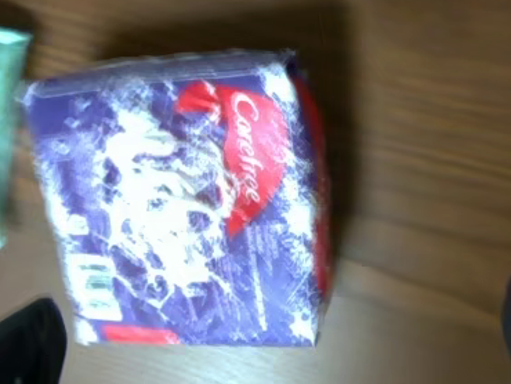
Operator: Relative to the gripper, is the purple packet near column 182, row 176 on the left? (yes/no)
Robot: Yes
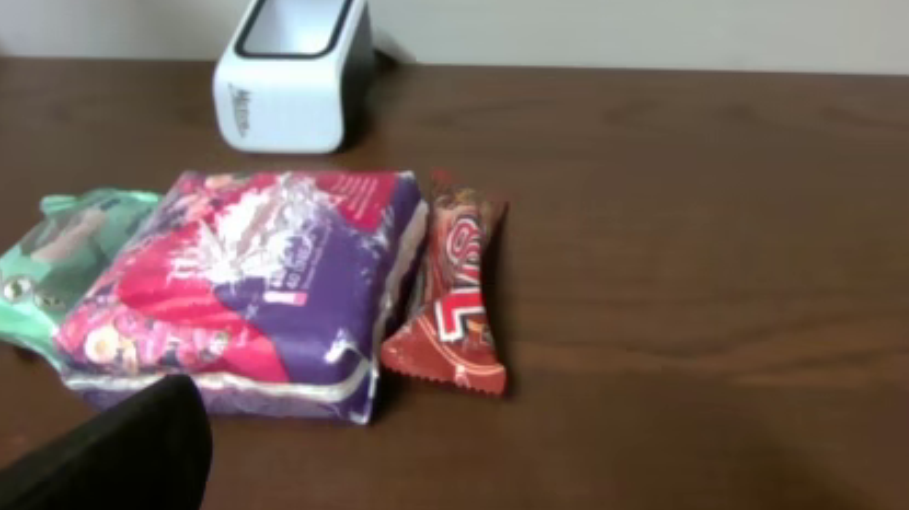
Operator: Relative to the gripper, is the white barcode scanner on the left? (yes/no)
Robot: Yes
